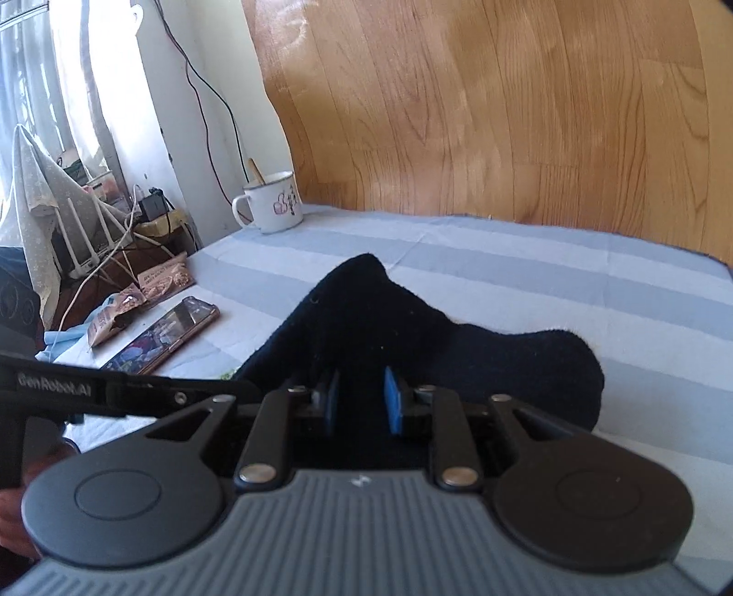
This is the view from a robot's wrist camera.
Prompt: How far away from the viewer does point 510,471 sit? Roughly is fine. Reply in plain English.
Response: The camera sees point 510,471 at a depth of 53 mm.

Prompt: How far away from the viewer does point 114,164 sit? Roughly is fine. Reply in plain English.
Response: The camera sees point 114,164 at a depth of 758 mm.

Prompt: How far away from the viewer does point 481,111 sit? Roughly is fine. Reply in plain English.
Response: The camera sees point 481,111 at a depth of 364 mm.

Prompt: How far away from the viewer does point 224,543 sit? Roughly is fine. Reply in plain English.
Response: The camera sees point 224,543 at a depth of 37 mm.

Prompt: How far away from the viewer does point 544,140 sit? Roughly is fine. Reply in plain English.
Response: The camera sees point 544,140 at a depth of 336 mm.

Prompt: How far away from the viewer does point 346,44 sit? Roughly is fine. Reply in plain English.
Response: The camera sees point 346,44 at a depth of 398 mm.

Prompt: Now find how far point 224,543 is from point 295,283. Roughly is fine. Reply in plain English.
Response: Going straight from point 295,283 to point 224,543 covers 343 mm.

